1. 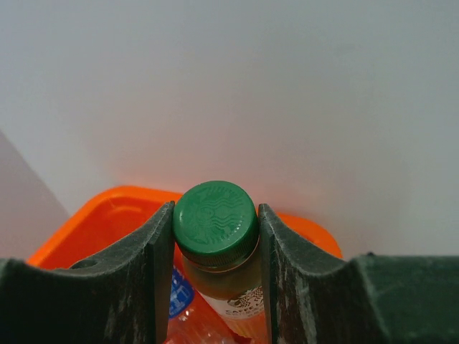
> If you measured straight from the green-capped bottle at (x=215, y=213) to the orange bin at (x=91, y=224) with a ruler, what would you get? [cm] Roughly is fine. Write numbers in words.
twenty-seven centimetres
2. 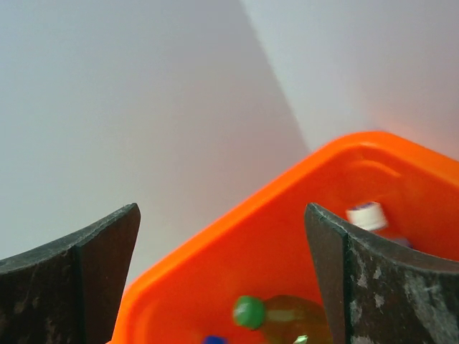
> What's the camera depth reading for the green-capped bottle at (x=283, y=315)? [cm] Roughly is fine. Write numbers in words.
twenty-nine centimetres
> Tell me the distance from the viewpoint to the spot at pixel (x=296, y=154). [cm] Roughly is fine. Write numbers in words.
forty-five centimetres
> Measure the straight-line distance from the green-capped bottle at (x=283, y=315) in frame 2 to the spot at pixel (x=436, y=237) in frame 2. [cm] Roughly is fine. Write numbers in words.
sixteen centimetres
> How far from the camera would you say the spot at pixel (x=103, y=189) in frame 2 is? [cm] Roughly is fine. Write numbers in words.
thirty-six centimetres
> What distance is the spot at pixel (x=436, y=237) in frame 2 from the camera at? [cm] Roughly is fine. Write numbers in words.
twenty-three centimetres
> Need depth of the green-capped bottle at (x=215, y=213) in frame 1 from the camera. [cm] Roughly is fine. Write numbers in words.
twelve centimetres
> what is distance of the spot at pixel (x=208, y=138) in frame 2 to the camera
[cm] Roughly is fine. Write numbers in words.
thirty-nine centimetres
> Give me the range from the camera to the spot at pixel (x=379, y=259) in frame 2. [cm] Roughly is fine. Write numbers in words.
seven centimetres
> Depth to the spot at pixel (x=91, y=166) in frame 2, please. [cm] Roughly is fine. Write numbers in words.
thirty-five centimetres
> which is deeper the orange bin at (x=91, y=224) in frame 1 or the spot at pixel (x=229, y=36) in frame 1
the orange bin at (x=91, y=224) in frame 1
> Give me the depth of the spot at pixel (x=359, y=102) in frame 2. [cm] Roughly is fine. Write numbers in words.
twenty-five centimetres
